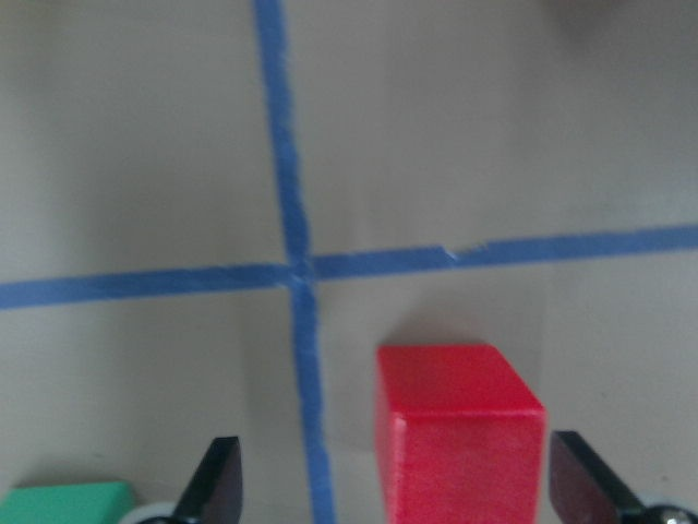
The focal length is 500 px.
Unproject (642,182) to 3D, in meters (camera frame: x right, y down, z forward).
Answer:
(0.117, -0.032, 0.203)

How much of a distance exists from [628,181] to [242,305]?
0.163 m

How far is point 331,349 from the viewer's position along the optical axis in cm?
21.1

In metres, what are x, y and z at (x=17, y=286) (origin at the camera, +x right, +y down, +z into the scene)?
(-0.131, 0.010, 0.197)

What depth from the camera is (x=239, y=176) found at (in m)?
0.192

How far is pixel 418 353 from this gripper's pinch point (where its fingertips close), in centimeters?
5.5

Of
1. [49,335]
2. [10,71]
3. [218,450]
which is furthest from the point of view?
[49,335]

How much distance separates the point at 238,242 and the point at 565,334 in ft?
0.468

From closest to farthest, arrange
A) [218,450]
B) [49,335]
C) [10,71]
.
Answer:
[218,450] < [10,71] < [49,335]

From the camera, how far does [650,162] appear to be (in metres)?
0.201

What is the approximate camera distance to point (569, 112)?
19.5cm

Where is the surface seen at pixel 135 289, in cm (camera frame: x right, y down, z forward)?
(-8.6, 1.1, 20.0)

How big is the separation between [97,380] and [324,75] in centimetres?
15.2

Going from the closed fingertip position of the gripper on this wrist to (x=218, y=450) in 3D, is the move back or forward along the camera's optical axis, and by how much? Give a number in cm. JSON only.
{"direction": "back", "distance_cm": 2.5}

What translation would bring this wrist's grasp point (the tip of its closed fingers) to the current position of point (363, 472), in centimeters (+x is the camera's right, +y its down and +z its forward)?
(-0.7, 3.6, 6.5)

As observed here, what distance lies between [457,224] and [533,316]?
0.052 meters

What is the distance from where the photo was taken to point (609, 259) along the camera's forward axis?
210 mm

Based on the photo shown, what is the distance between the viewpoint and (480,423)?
0.550 ft

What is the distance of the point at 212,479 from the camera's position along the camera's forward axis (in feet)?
0.395

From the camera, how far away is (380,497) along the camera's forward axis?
9.03 inches

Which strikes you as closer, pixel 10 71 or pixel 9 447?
pixel 10 71

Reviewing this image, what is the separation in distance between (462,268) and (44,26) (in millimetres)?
177

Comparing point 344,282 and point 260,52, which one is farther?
point 344,282

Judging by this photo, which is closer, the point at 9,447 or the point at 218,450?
the point at 218,450

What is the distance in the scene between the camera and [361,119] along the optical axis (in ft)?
0.624

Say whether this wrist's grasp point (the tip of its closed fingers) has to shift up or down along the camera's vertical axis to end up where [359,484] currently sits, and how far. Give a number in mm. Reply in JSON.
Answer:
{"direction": "down", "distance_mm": 42}

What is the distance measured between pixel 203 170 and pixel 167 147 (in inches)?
0.60
